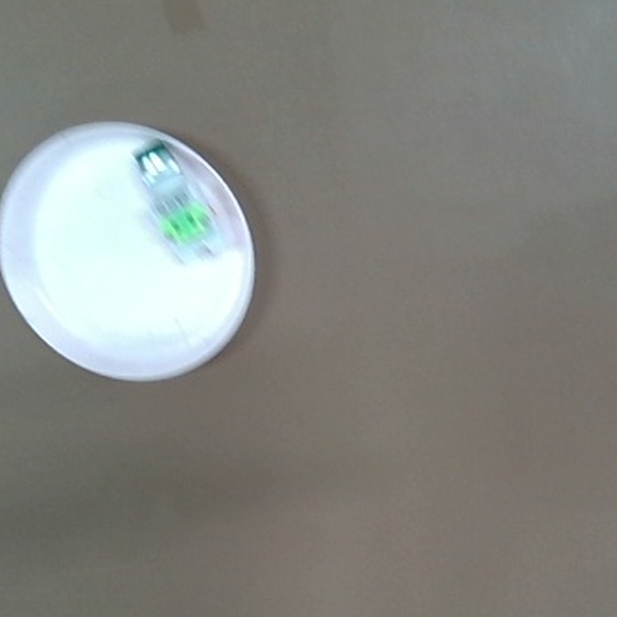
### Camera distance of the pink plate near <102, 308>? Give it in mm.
550 millimetres.

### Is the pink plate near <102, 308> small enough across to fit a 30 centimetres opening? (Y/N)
Y.

